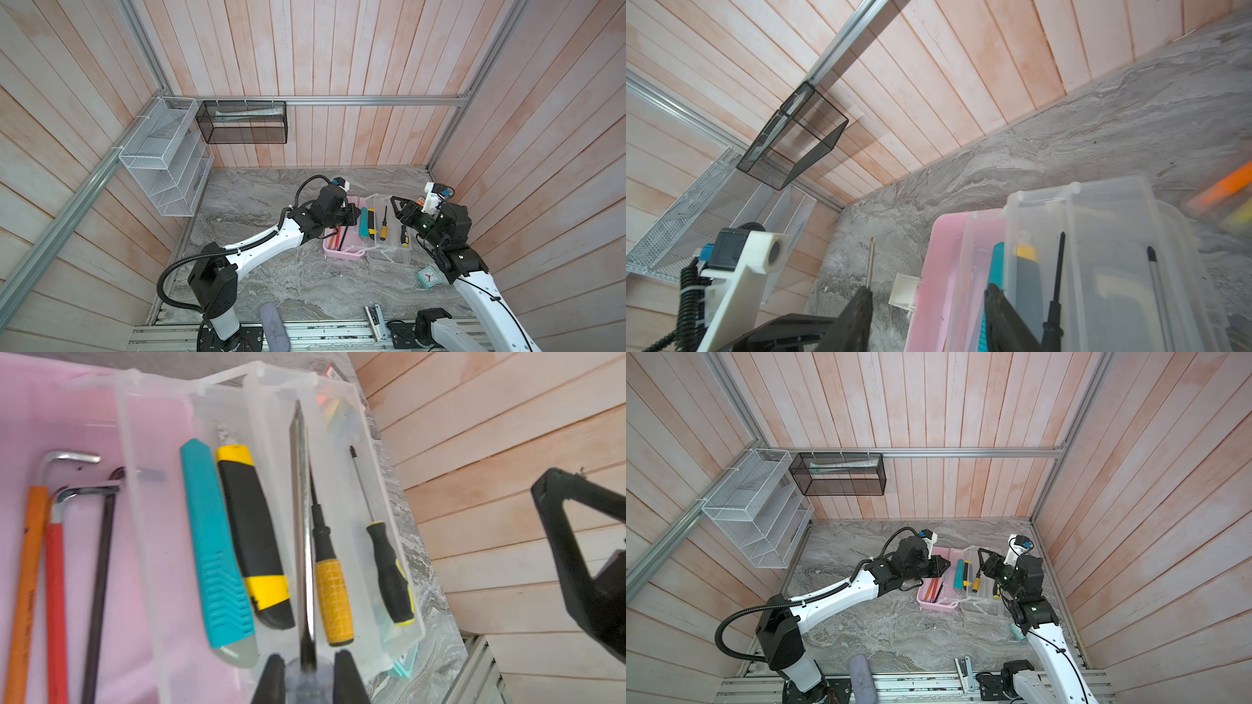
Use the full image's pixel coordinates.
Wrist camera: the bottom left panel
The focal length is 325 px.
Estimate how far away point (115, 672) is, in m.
0.245
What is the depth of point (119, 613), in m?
0.259
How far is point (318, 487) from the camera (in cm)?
27.4
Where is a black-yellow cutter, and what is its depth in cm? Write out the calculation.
Pixel: (251, 528)
Edge pixels: (233, 543), (273, 533)
Span in pixels = sqrt((273 - 233)**2 + (543 - 533)**2) = 41 px
True span ~ 3.2 cm
Distance from the camera = focal length * true span / span in pixels = 325 * 3.2 / 41 = 25.4 cm
